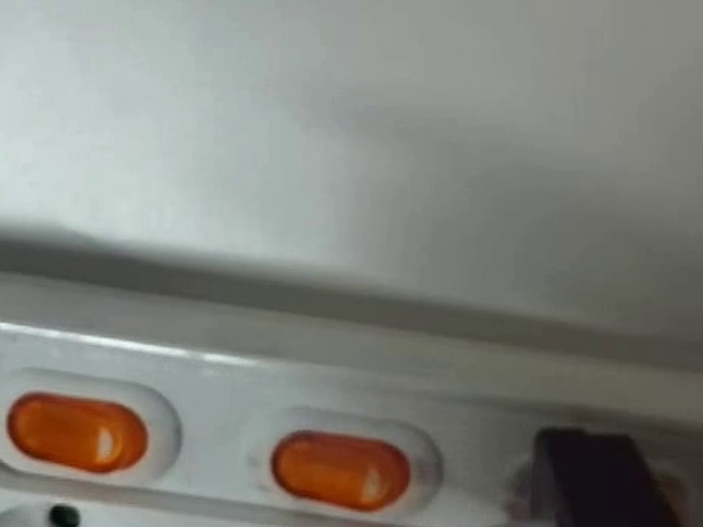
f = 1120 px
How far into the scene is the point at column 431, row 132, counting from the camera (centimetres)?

approx. 20 cm

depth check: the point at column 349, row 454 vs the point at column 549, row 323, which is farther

the point at column 549, row 323

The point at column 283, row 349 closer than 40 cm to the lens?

yes

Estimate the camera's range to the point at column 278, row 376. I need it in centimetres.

approx. 18 cm

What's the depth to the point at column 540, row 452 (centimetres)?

approx. 16 cm

